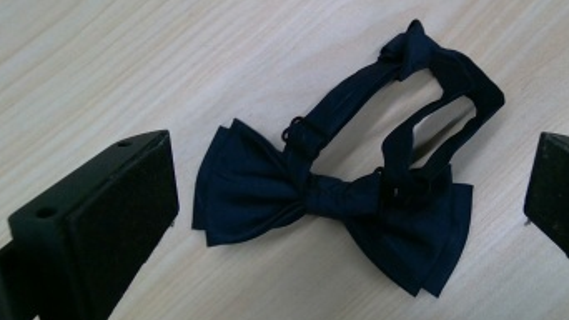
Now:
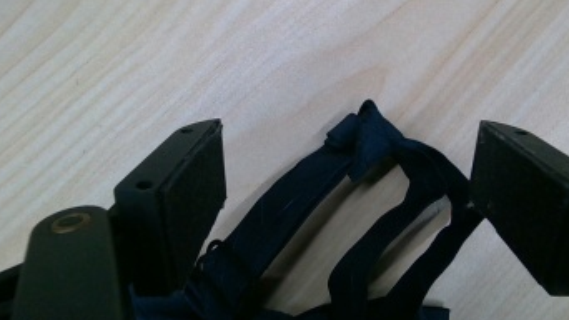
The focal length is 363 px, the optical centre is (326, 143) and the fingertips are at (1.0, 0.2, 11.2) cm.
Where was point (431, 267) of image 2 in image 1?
[457, 142]
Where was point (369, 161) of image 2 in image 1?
[415, 65]
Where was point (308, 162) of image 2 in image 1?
[364, 70]
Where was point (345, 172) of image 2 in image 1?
[394, 73]
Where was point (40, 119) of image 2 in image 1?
[162, 40]
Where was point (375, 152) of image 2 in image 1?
[419, 58]
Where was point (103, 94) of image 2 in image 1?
[210, 23]
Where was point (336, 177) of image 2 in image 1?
[388, 77]
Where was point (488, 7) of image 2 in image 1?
out of view
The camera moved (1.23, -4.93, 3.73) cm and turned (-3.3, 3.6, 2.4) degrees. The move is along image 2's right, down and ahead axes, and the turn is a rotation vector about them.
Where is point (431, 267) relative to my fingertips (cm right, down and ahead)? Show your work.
Match in image 1: (457, 142)
Lens distortion: small
With the camera's turn undone = (457, 142) rotated by (3.3, -3.6, -2.4) degrees = (431, 116)
Shift in y = 116 - 267 = -151 px
Pixels from centre = 116 - 143 = -27 px
Depth = (focal length × move down - pixels from centre × move ahead) / shift = (363 × (-4.93) - (-27) × 3.73) / (-151) = (-1789.59 - (-100.71)) / (-151) = -1688.88 / (-151) = 11.2 cm
Right of the camera = (x - centre x) × depth / focal length = (431 - 326) × 11.2 / 363 = 3.2 cm
Down from the camera = (y - centre y) × depth / focal length = (267 - 143) × 11.2 / 363 = 3.8 cm
From the fingertips = (right, down, depth) - fingertips = (3.2, 3.8, 11.2) - (1.0, 0.2, 11.2) = (2.2, 3.6, 0.0) cm
Would the fingertips close on that exact spot? no
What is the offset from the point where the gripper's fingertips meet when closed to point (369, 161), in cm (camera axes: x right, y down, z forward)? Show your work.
Match in image 1: (415, 65)
Lens distortion: small
With the camera's turn undone = (415, 65) rotated by (3.3, -3.6, -2.4) degrees = (388, 41)
Shift in y = 41 - 161 = -120 px
Pixels from centre = 41 - 143 = -102 px
Depth = (focal length × move down - pixels from centre × move ahead) / shift = (363 × (-4.93) - (-102) × 3.73) / (-120) = (-1789.59 - (-380.46)) / (-120) = -1409.13 / (-120) = 11.7 cm
Right of the camera = (x - centre x) × depth / focal length = (369 - 326) × 11.7 / 363 = 1.4 cm
Down from the camera = (y - centre y) × depth / focal length = (161 - 143) × 11.7 / 363 = 0.6 cm
From the fingertips = (right, down, depth) - fingertips = (1.4, 0.6, 11.7) - (1.0, 0.2, 11.2) = (0.4, 0.4, 0.5) cm
Would the fingertips close on that exact spot? yes
